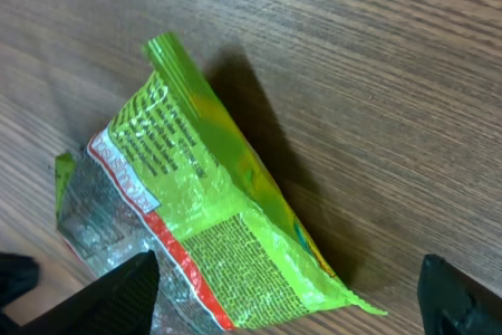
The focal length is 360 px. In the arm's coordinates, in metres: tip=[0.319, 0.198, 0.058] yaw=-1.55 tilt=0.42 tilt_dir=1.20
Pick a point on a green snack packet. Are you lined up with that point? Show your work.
Green snack packet: pixel (169, 190)
Where the gripper would land: (349, 179)
Gap right in the picture ≈ -0.070 m
Gap up in the picture ≈ -0.004 m
Picture right, in the arm's axes = (cos(yaw), sin(yaw)) = (cos(-1.55), sin(-1.55)) = (0.021, -1.000)
Picture up, in the arm's axes = (-sin(yaw), cos(yaw)) = (1.000, 0.021)
Move = gap right × picture right + gap up × picture up = -0.070 × (0.021, -1.000) + (-0.004) × (1.000, 0.021) = (-0.005, 0.070) m
New position = tip + move = (0.319, 0.198) + (-0.005, 0.070) = (0.314, 0.268) m
Distance to move = √((-0.005)² + 0.070²) = 0.070 m
Lined up (within 0.02 m)? 0.070 ≥ 0.02, so no
